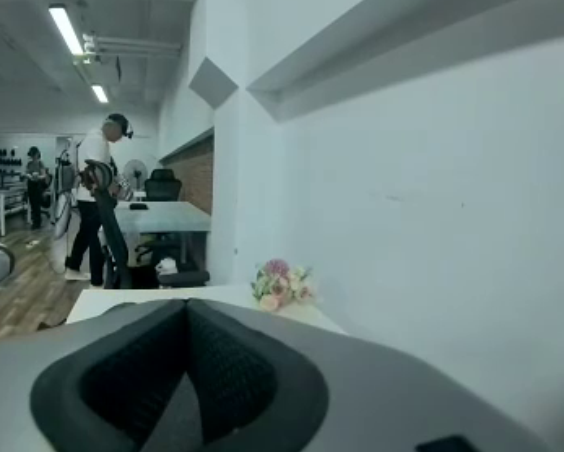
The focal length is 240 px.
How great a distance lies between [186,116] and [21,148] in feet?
12.284

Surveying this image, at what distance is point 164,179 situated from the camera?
278.8cm

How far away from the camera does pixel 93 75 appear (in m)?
2.670

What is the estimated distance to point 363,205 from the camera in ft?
2.380

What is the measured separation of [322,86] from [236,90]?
0.401 metres

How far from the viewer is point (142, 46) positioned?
2.150 m

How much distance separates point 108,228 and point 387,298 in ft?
3.455

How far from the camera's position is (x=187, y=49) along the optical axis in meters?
2.102

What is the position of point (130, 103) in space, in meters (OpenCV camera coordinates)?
(-2.986, -2.513, 3.917)

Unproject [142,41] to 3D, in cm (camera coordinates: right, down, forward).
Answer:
(-156.5, -226.1, 210.4)

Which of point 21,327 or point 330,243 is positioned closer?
point 330,243

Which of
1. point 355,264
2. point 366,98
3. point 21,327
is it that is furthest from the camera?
point 21,327

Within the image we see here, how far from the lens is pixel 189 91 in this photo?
6.716 feet

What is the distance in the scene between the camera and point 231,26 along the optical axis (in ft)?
2.792

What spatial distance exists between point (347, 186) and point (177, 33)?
10.085 ft

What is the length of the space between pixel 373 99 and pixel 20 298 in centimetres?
251.0

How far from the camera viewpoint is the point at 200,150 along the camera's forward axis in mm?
2221

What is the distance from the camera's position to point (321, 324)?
1.926ft

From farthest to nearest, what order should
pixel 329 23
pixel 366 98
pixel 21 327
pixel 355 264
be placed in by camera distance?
1. pixel 21 327
2. pixel 355 264
3. pixel 366 98
4. pixel 329 23

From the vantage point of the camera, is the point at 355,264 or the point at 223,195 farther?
the point at 223,195

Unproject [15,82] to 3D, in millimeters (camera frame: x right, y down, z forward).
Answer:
(-4705, -2555, 2181)

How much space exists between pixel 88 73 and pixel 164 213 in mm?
3182

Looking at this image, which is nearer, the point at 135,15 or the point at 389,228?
the point at 389,228
